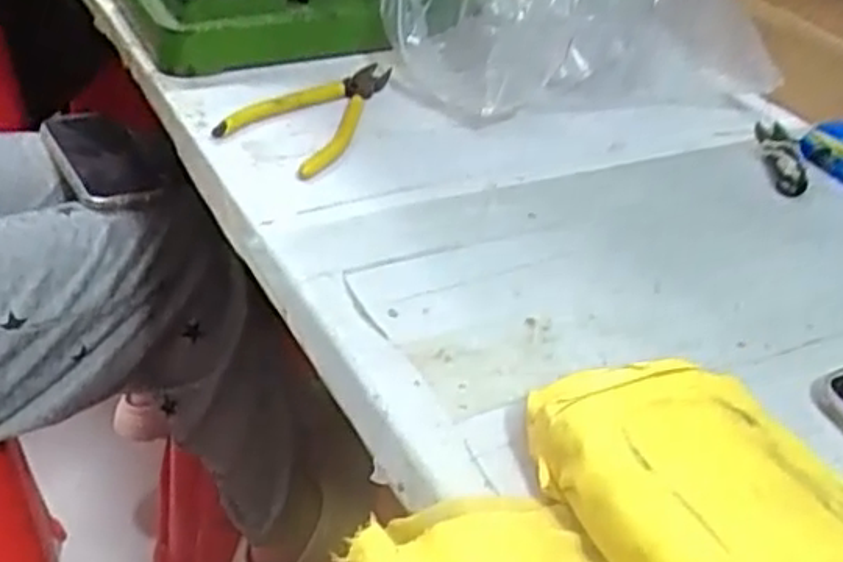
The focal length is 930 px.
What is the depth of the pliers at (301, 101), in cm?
64.1
